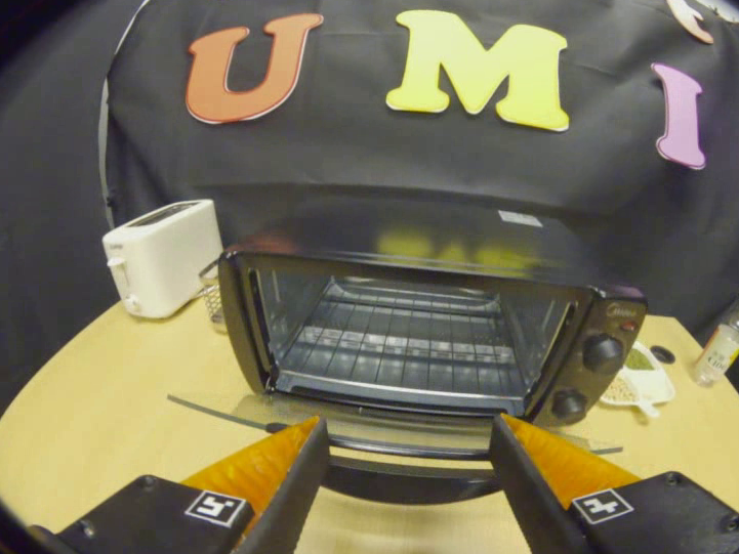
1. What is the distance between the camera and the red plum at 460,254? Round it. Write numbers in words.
No red plum in this image
2. For this image, determine the depth of pixel 380,506. Round it. Write numbers in words.
Twenty-one centimetres
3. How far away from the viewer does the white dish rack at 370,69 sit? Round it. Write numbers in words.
White dish rack not visible
4. Next, the distance between pixel 416,166 and pixel 679,287. Round it. Write numbers in words.
Seventy-four centimetres
